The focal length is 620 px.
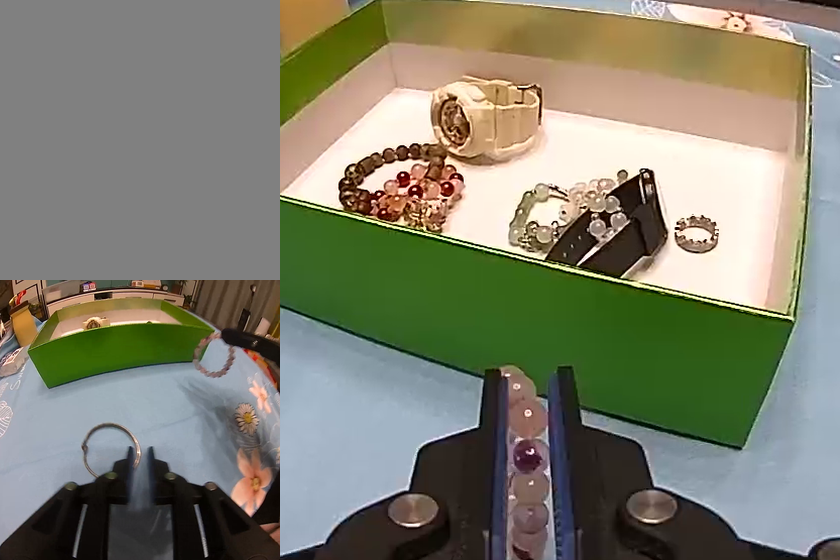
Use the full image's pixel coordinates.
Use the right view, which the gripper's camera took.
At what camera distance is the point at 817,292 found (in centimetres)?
27.8

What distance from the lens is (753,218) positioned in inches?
12.34

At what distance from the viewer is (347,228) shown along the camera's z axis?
0.692 ft

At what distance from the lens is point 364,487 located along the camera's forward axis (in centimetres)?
21.3

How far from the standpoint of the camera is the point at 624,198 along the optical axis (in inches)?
11.73

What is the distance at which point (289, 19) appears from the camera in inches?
17.32

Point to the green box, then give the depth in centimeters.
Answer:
(502, 294), 20.4 centimeters

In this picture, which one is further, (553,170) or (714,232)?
(553,170)

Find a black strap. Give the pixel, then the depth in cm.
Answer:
(632, 236), 27.6 cm

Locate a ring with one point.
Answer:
[696,233]

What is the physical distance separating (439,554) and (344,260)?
17.2 cm

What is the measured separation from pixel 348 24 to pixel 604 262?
229mm

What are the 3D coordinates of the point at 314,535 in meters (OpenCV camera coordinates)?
(-0.087, 0.094, 0.198)

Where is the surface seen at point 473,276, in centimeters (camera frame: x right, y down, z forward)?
(-2.8, -0.1, 20.3)

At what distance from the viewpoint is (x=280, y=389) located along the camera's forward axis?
244 millimetres

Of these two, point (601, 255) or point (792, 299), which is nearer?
point (792, 299)

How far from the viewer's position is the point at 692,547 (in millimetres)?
69

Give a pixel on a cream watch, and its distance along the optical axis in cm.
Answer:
[487, 117], 33.0 cm

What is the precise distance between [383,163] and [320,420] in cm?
17.5

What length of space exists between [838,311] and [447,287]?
0.582ft

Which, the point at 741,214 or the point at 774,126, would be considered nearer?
the point at 741,214

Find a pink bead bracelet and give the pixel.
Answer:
[529, 481]
